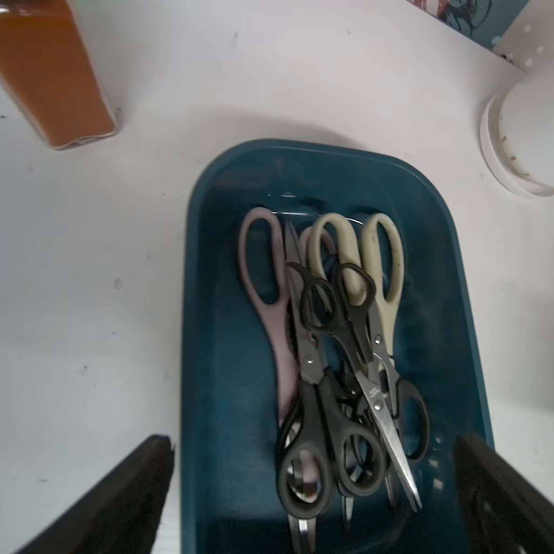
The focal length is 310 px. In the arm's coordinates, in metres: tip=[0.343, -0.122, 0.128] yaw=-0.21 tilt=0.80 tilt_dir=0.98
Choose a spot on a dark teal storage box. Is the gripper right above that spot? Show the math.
Dark teal storage box: pixel (305, 179)
Spot straight below the gripper: (250, 402)
Error right in the picture ≈ 0.023 m
Error up in the picture ≈ 0.132 m
Picture right, in the arm's axes = (cos(yaw), sin(yaw)) = (cos(-0.21), sin(-0.21)) = (0.978, -0.208)
Picture up, in the arm's axes = (-sin(yaw), cos(yaw)) = (0.208, 0.978)
Move = error right × picture right + error up × picture up = 0.023 × (0.978, -0.208) + 0.132 × (0.208, 0.978) = (0.050, 0.124) m
Target = tip + move = (0.343, -0.122) + (0.050, 0.124) = (0.393, 0.002) m
Length of the move = √(0.050² + 0.124²) = 0.134 m
Lined up (within 0.02 m)? 0.134 ≥ 0.02, so no
